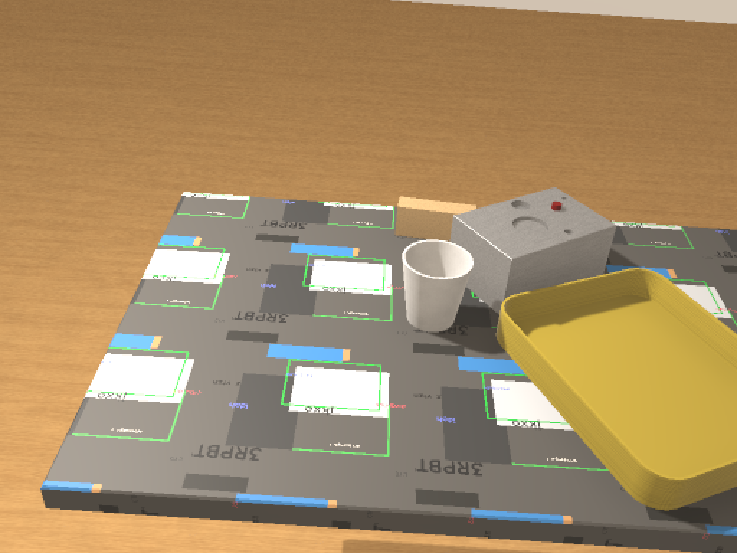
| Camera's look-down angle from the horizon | 35 degrees |
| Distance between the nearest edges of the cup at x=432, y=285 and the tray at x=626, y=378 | 4.3 cm |
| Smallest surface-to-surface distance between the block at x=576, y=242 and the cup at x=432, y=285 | 3.6 cm |
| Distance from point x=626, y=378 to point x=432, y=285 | 22.7 cm |
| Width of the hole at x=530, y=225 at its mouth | 4.2 cm |
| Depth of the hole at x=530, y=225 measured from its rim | 0.5 cm |
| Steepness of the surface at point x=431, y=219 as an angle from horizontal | 90 degrees |
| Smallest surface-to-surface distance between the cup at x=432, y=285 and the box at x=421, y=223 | 13.4 cm |
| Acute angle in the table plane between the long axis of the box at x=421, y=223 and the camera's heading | 84 degrees |
